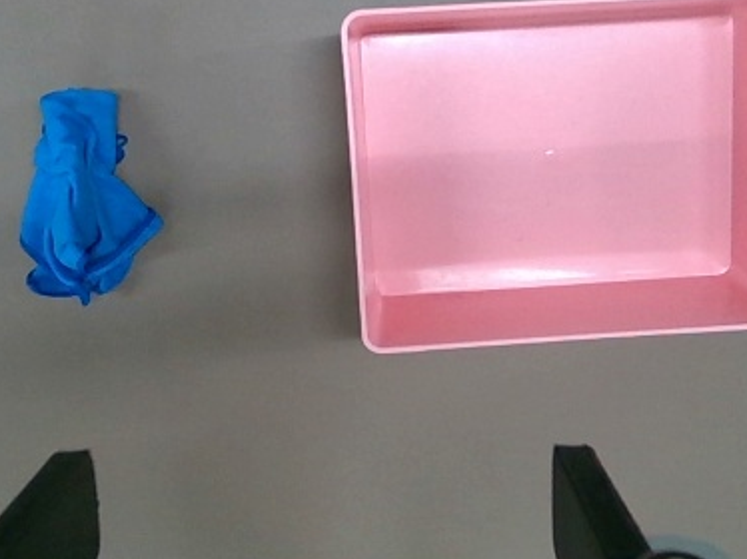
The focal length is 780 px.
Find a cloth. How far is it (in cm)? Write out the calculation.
Position in the image: (84, 222)
Opposite edges: (80, 299), (112, 92)
Size in pixels = √((112 − 80)² + (299 − 92)²) = 209 px
True size ≈ 16.2 cm
Depth = focal length × true size / size in pixels = 780 × 16.2 / 209 = 60.5 cm
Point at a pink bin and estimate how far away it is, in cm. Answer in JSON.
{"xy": [582, 168], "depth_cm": 63.1}
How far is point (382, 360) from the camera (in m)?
0.654
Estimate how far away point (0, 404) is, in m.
0.659
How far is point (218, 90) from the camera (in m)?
0.619
